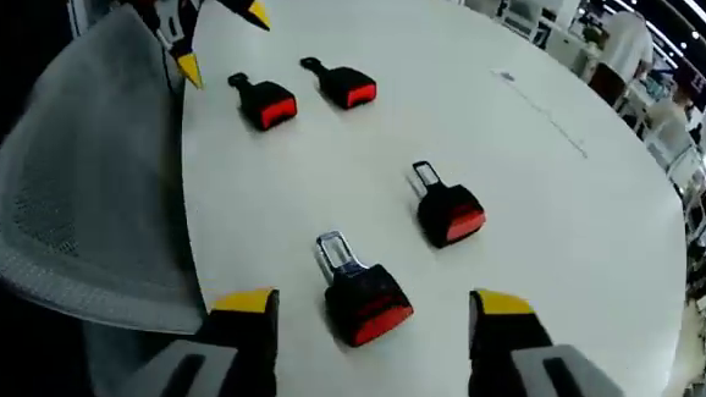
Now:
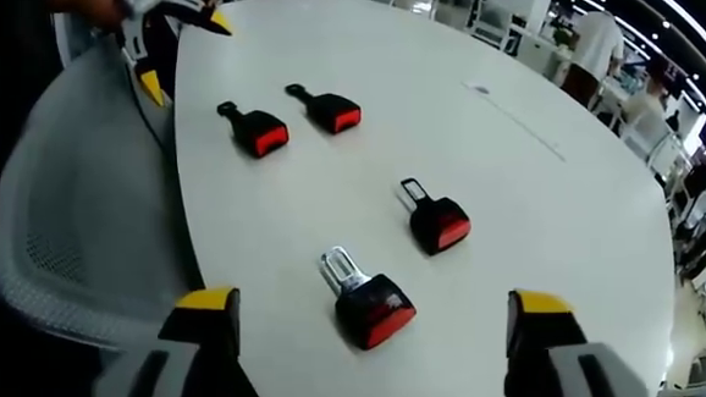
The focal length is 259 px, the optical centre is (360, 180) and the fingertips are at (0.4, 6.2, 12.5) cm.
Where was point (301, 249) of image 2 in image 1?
[297, 232]
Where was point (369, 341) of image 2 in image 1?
[357, 338]
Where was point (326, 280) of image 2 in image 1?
[320, 266]
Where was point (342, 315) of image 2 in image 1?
[332, 307]
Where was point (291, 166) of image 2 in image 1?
[297, 140]
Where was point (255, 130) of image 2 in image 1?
[263, 101]
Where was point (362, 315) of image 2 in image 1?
[352, 309]
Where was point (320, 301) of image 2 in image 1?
[311, 289]
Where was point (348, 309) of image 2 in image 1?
[339, 301]
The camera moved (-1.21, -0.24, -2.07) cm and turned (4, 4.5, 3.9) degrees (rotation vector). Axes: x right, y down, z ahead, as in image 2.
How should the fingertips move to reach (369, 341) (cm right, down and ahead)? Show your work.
In image 1: (357, 338)
Lens distortion: too large to triangulate
Depth by eye ~ 16.2 cm
Right of the camera ~ 0.6 cm
Down from the camera ~ 11.7 cm
From the fingertips = (right, down, depth) - fingertips = (0.6, 11.7, 16.2) - (0.4, 6.2, 12.5) = (0.2, 5.5, 3.7) cm
Between the fingers? no
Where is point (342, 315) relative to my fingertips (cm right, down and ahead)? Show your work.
In image 1: (332, 307)
Lens distortion: small
With the camera's turn undone = (332, 307) rotated by (-4, -4.5, -3.9) degrees = (320, 334)
Parallax in x = 320 - 342 = -22 px
Pixels from centre = 320 - 360 = -40 px
Depth = (focal length * move right - pixels from centre * move ahead) / parallax = (259 * (-1.21) - (-40) * (-2.07)) / (-22) = (-313.39 - 82.8) / (-22) = -396.19 / (-22) = 18.0 cm
Right of the camera ~ -1.4 cm
Down from the camera ~ 10.4 cm
From the fingertips = (right, down, depth) - fingertips = (-1.4, 10.4, 18.0) - (0.4, 6.2, 12.5) = (-1.8, 4.2, 5.5) cm
Between the fingers? no
